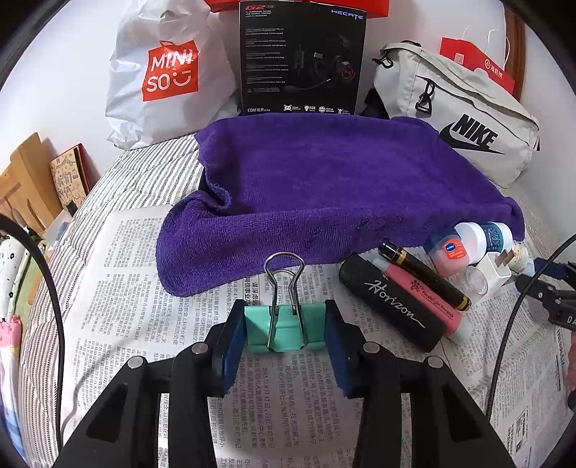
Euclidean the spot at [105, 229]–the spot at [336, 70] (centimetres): 40.6
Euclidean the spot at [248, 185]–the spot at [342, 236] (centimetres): 10.5
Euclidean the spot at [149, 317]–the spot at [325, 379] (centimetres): 11.1
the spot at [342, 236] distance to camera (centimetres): 13.3
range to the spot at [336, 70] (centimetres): 27.8
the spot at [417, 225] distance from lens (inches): 5.4
